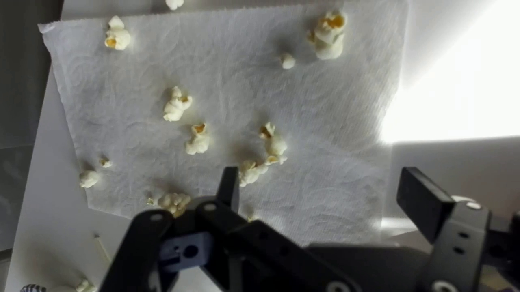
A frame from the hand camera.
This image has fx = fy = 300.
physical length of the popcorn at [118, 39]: 0.9 inches
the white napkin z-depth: 7.8 inches
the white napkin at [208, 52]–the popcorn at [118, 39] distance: 2.8 inches
